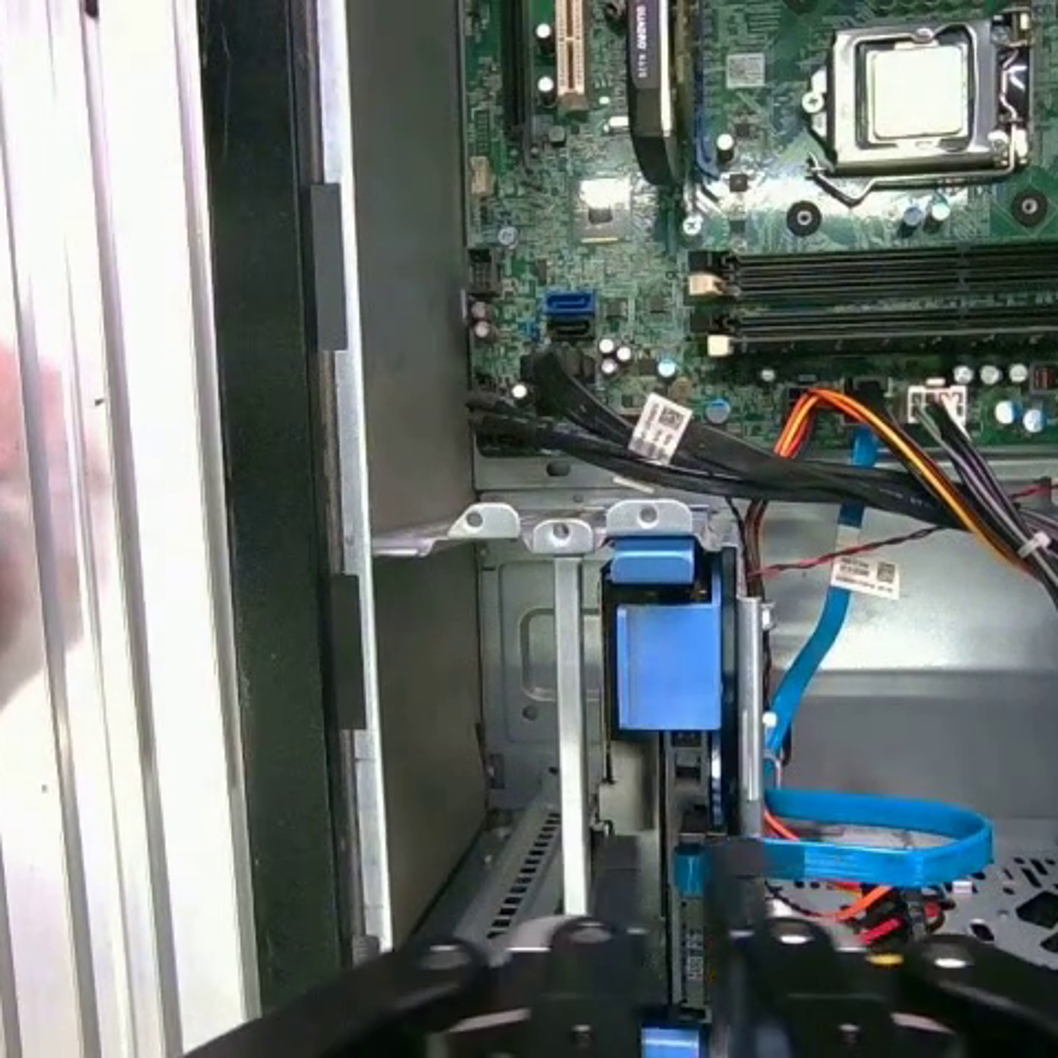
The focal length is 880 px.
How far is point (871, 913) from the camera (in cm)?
19.3
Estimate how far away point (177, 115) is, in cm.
35.1
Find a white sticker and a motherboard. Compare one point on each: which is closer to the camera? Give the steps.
White sticker: at (660, 428), depth: about 24.7 cm
Motherboard: at (900, 203), depth: about 30.0 cm
Compare the depths: 24.7 < 30.0
Answer: white sticker
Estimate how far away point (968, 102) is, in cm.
29.0
